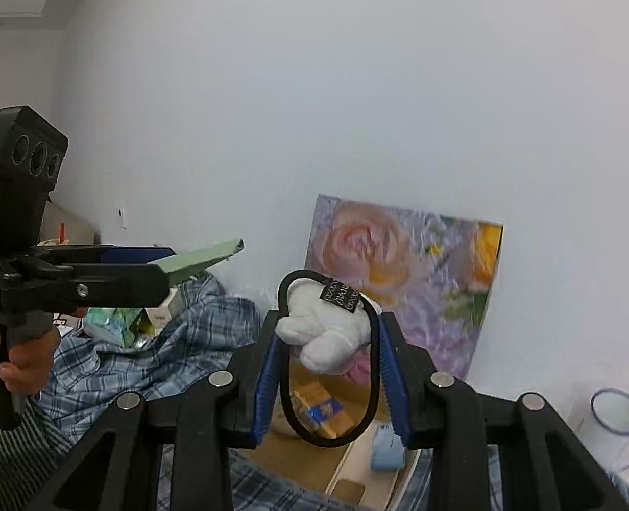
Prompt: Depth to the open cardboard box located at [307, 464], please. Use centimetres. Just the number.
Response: 32.6

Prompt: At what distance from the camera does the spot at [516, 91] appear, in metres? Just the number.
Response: 0.314

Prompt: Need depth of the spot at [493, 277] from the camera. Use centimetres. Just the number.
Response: 36.0

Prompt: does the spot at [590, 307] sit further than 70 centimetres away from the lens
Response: no

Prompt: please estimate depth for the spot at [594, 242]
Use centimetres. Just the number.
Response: 30.0

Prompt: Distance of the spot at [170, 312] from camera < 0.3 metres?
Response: no

